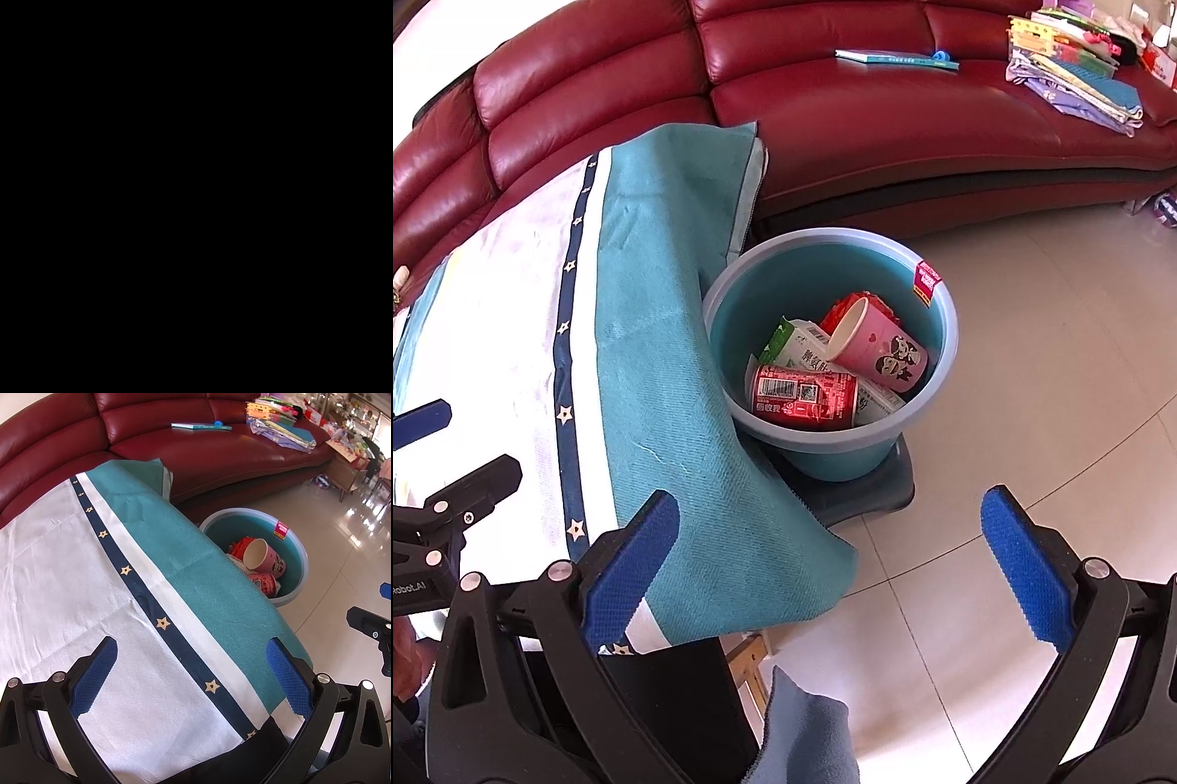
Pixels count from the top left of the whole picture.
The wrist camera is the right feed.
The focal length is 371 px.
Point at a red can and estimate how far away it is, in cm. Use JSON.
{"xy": [806, 395], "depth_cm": 32.1}
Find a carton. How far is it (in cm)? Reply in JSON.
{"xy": [803, 347], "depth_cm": 39.3}
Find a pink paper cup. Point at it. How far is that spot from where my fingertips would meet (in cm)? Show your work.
Where the fingertips would meet: at (833, 491), depth ~ 12.9 cm
Pink paper cup: at (878, 353), depth ~ 34.1 cm
Forward = object depth - fingertip depth = 34.1 - 12.9 = 21.2 cm
Right of the fingertips ~ 4.4 cm
Down from the fingertips ~ -6.9 cm
Total distance = sqrt(forward**2 + right**2 + down**2) = sqrt(21.2**2 + 4.4**2 + (-6.9)**2) = 22.7 cm
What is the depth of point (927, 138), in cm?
54.3
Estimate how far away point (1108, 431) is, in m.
0.674
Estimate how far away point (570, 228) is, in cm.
33.8
